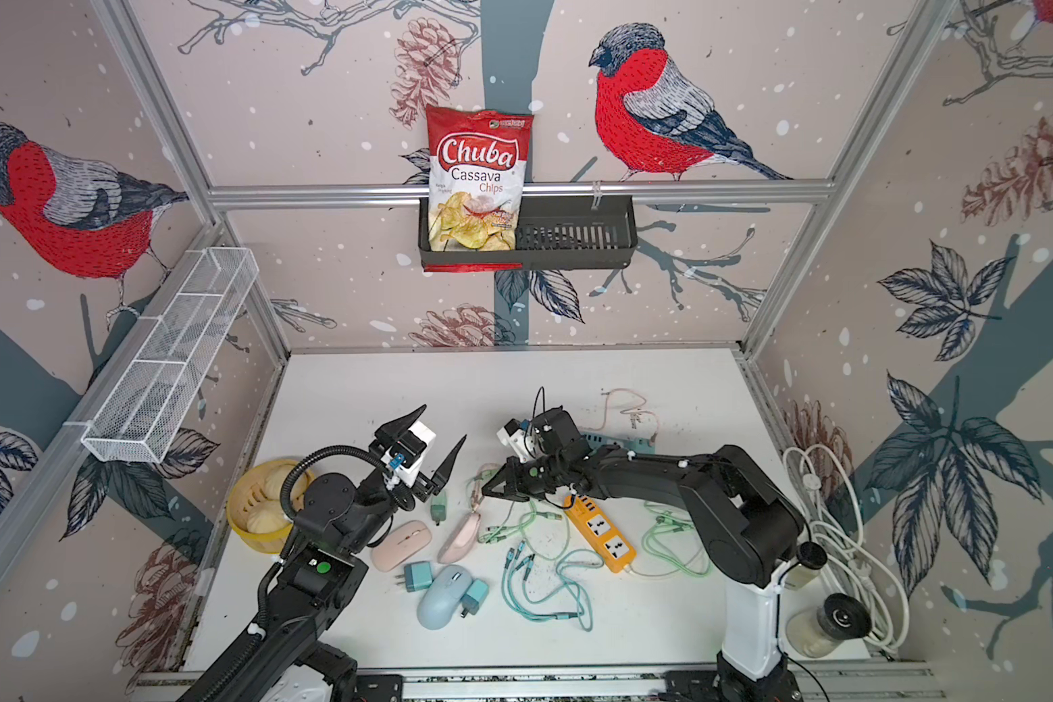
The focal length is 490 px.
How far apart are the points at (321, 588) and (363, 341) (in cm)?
81.3
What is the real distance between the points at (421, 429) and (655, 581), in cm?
55.7
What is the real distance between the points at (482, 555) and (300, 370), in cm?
67.0
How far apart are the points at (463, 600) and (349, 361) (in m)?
0.663
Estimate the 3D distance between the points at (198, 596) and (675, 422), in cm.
101.3
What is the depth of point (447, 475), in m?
0.638
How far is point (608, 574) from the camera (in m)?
0.875
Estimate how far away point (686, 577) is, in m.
0.866
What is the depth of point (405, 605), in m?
0.844
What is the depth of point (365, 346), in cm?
127.4
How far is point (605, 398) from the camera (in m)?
1.136
